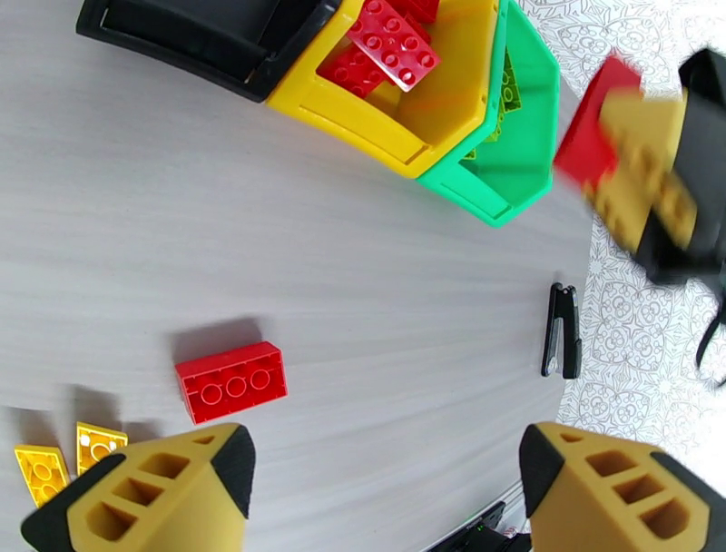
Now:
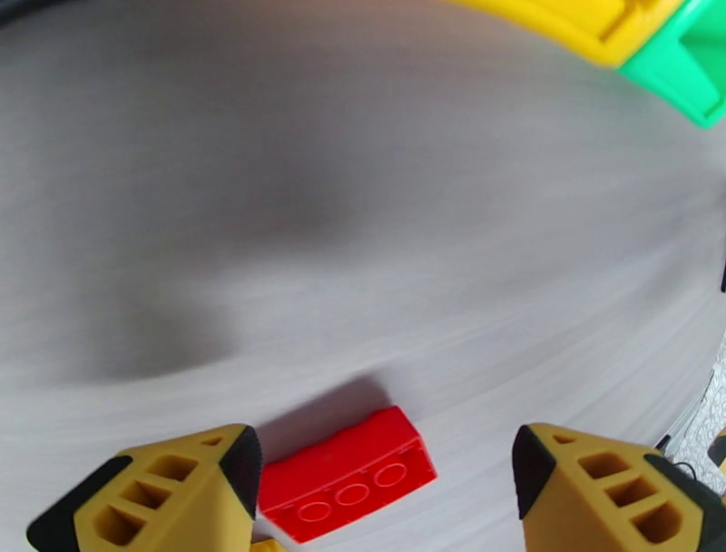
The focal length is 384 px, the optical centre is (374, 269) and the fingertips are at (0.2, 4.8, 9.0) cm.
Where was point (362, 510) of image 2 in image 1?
[239, 405]
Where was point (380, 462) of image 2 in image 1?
[256, 362]
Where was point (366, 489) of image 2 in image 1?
[244, 386]
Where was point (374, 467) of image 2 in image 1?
[252, 365]
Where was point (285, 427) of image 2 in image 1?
[193, 338]
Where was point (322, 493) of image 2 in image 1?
[218, 379]
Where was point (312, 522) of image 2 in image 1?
[208, 404]
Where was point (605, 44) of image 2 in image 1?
[407, 165]
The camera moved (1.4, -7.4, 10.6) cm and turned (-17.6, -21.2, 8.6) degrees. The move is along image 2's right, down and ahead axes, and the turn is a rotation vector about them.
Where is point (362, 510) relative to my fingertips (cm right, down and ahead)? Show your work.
Match in image 1: (239, 405)
Lens distortion: too large to triangulate
Depth by eye ≈ 12.1 cm
Right of the camera ≈ -0.5 cm
Down from the camera ≈ 9.0 cm
From the fingertips = (right, down, depth) − fingertips = (-0.5, 9.0, 12.1) − (0.2, 4.8, 9.0) = (-0.7, 4.2, 3.1) cm
Between the fingers? no
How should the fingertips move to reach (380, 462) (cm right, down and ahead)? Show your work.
Match in image 1: (256, 362)
Lens distortion: small
Corrected for the turn = (256, 362) rotated by (17.6, 21.2, -8.6) degrees = (409, 245)
Disparity in y = 245 − 462 = -217 px
Pixels from centre = 245 − 269 = -24 px
Depth = (focal length × move down − pixels from centre × move ahead) / disparity = (384 × (-7.4) − (-24) × 10.6) / (-217) = (-2841.6 − (-254.4)) / (-217) = -2587.2 / (-217) = 11.9 cm
Right of the camera ≈ 0.2 cm
Down from the camera ≈ 6.6 cm
From the fingertips = (right, down, depth) − fingertips = (0.2, 6.6, 11.9) − (0.2, 4.8, 9.0) = (0.0, 1.8, 2.9) cm
Between the fingers? no
